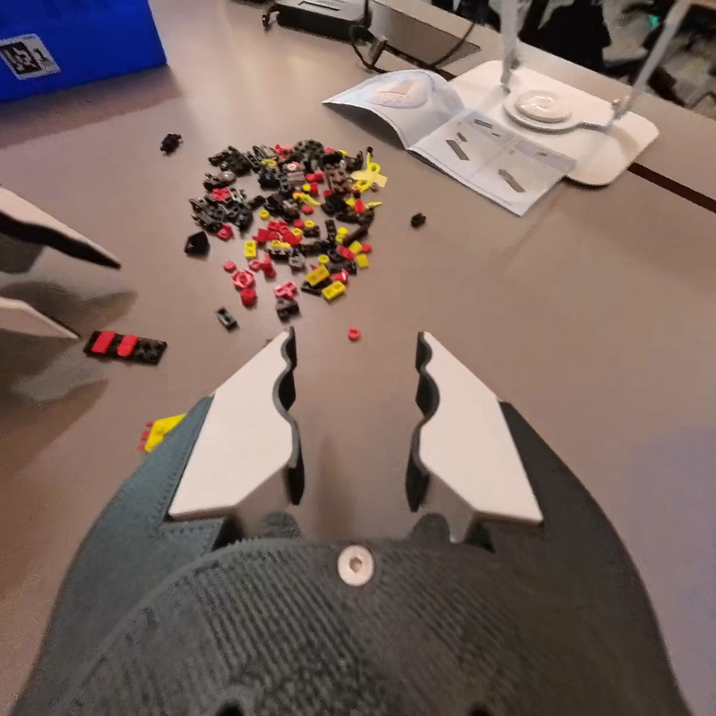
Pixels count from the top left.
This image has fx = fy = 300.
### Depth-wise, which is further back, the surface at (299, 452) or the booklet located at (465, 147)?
The booklet located at (465, 147), by depth.

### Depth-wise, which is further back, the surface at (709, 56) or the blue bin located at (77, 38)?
The surface at (709, 56), by depth.

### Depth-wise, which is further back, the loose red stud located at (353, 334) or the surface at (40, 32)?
The surface at (40, 32), by depth.

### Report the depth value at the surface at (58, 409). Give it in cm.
18.1 cm, roughly.

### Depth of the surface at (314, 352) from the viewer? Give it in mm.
Estimated at 204 mm.

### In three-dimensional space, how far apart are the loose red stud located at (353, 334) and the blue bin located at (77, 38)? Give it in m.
Estimated: 0.442 m.

